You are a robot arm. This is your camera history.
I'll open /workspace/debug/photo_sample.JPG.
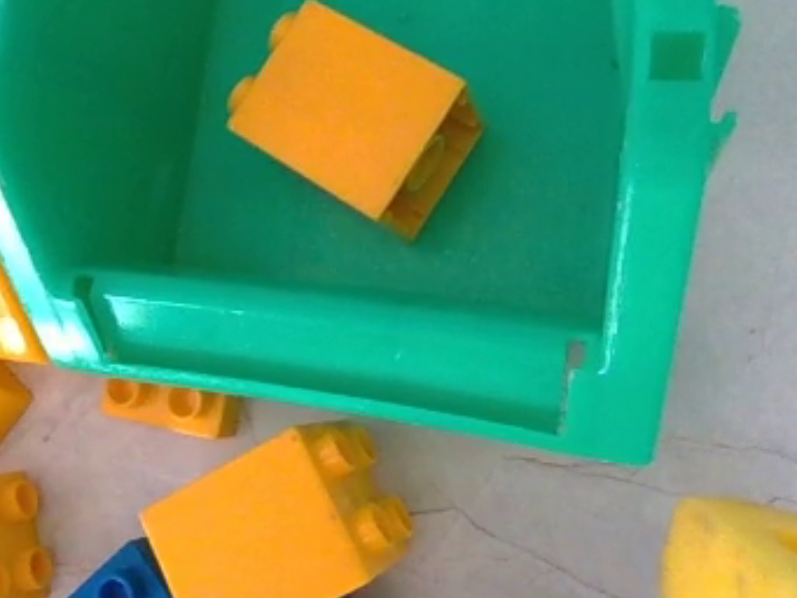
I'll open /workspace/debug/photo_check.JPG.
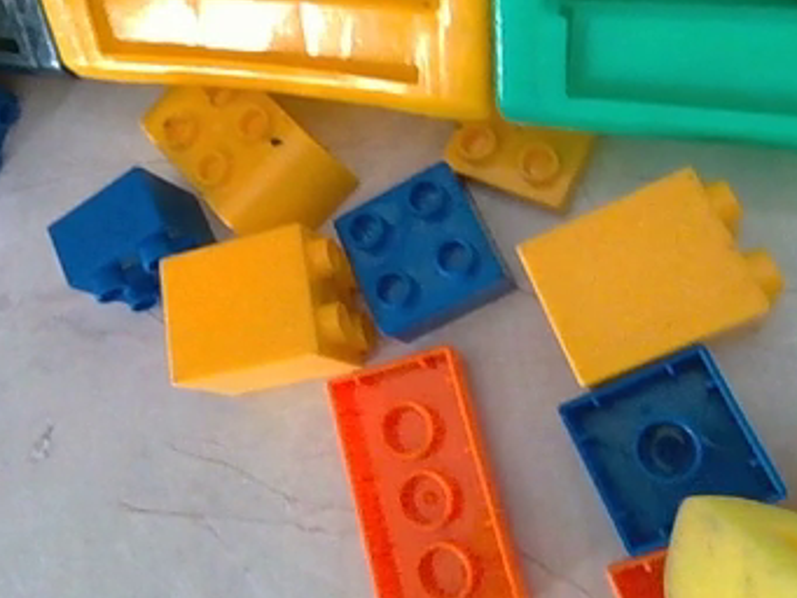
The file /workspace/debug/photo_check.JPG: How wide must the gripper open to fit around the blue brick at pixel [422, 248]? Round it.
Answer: 0.03 metres.
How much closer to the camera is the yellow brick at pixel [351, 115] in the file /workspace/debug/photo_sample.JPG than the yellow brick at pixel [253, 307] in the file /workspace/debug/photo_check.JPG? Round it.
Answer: 0.04 metres.
